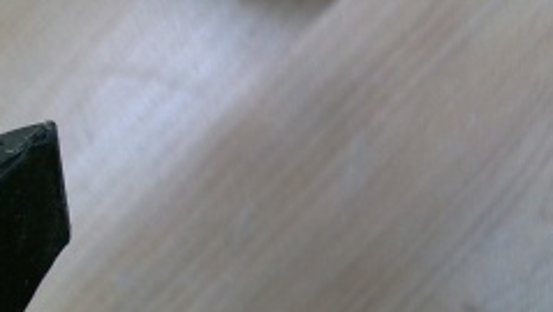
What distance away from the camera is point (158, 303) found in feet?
0.512

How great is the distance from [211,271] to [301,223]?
3.1 centimetres

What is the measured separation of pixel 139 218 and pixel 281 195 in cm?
4.4

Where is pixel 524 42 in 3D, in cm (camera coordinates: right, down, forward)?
(6.8, -3.1, 13.8)

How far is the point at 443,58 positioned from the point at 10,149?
0.363ft

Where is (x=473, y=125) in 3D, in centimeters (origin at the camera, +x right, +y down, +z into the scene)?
(5.5, -0.9, 14.1)

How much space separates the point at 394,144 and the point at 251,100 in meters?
0.043

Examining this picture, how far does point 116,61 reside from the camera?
0.480 ft

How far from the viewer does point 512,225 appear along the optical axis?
0.471 feet

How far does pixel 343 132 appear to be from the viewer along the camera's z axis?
5.68 inches

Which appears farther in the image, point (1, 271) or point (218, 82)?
point (218, 82)

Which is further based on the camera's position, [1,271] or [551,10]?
[551,10]

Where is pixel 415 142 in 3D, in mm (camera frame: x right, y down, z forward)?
(39, -4, 143)

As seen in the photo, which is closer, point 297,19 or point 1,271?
point 1,271

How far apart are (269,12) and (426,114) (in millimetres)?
53

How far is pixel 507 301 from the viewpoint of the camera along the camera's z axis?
14.7 cm

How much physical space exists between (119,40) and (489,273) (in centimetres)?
12.6

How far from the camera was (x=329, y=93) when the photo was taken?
0.469 ft

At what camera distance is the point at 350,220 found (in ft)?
0.483

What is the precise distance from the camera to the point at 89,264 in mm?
156

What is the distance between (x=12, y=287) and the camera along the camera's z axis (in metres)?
0.072
